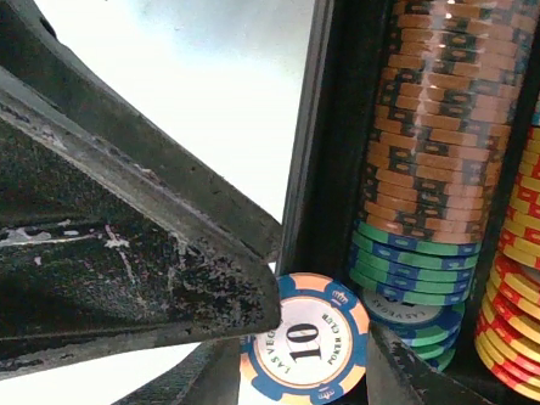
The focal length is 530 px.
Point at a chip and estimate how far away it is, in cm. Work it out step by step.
Pixel: (302, 360)
Edges: (278, 400), (344, 287)
Size in pixels = √((344 - 278)² + (400 - 287)²) = 131 px
Actual size ≈ 3.9 cm
Distance = focal length · actual size / size in pixels = 530 · 3.9 / 131 = 15.8 cm
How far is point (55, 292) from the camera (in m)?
0.091
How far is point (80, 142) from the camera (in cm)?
8.4
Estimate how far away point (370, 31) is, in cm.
14.6
